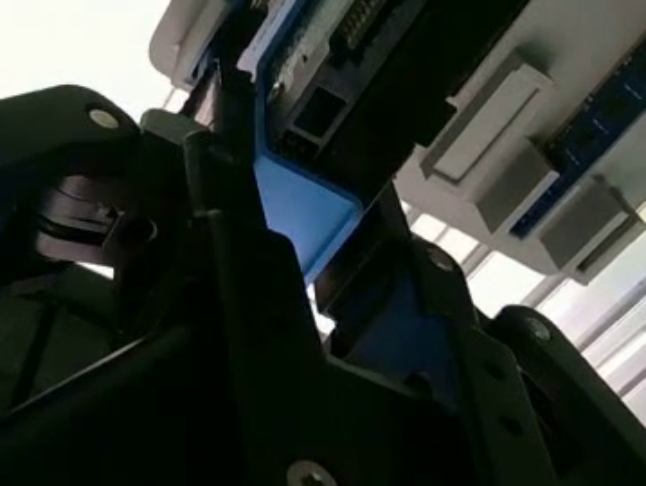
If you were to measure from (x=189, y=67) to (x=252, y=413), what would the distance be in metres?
0.210

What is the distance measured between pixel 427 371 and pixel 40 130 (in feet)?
0.208

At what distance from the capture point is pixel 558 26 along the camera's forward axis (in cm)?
26.7

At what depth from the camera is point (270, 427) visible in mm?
68

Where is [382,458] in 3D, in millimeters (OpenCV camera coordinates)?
(6, 24, 83)

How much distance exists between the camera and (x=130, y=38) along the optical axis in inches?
10.34

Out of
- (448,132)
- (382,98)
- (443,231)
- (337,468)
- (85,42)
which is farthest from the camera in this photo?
(443,231)

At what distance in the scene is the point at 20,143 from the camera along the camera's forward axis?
0.288 ft

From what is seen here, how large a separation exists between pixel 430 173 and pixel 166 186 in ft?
0.622

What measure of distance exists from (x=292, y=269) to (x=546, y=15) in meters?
0.210

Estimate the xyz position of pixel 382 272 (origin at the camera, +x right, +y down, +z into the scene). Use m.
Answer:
(0.010, 0.005, 0.130)

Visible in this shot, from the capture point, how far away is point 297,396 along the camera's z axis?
74 millimetres

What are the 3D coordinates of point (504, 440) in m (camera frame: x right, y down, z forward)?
(0.020, 0.022, 0.086)

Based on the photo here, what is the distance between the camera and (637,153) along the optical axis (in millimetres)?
304

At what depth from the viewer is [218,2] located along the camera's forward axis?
0.772ft

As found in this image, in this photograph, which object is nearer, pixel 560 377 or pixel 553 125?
pixel 560 377

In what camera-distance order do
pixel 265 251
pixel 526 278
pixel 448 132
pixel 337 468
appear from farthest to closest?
1. pixel 526 278
2. pixel 448 132
3. pixel 265 251
4. pixel 337 468

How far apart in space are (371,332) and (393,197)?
3.3cm

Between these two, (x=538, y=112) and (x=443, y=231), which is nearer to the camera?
(x=538, y=112)

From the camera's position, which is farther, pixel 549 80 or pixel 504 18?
pixel 549 80

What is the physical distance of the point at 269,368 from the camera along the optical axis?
75 mm

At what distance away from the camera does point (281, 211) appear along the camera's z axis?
0.403ft

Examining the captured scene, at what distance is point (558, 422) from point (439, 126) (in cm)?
4.8
